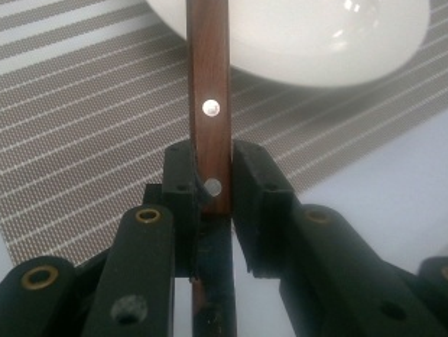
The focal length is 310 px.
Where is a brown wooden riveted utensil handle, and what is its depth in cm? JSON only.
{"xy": [216, 162], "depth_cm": 9.6}
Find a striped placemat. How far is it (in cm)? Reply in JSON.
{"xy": [59, 60], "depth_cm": 20.3}
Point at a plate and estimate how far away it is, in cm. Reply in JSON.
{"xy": [330, 38], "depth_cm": 22.5}
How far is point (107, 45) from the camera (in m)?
0.21
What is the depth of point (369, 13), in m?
0.23
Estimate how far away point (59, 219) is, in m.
0.17
